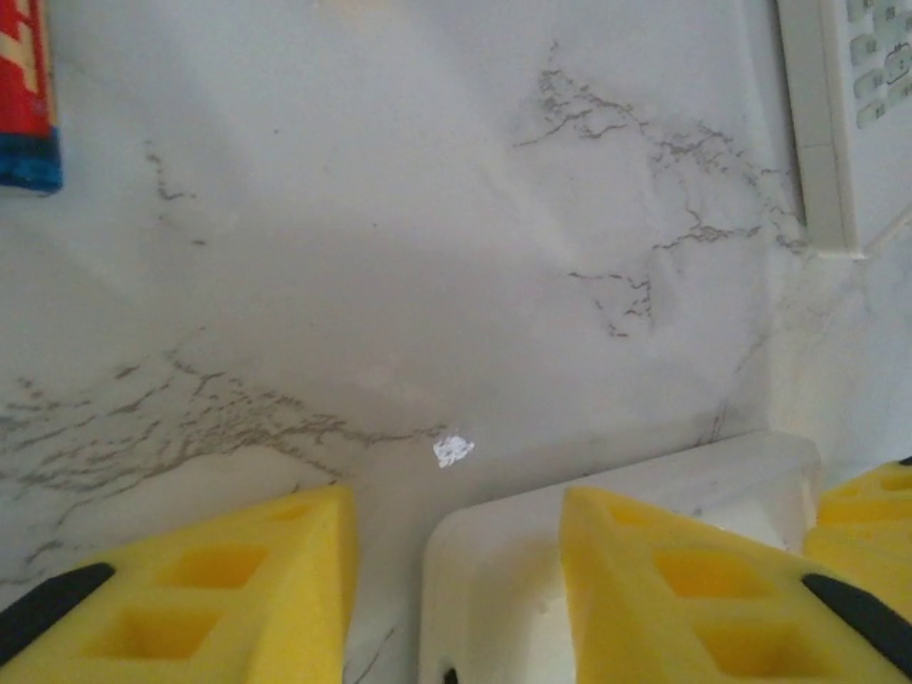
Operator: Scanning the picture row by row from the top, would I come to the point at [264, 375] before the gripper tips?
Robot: yes
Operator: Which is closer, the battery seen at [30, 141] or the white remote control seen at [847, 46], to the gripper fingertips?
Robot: battery
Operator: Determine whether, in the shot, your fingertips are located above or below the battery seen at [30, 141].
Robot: below
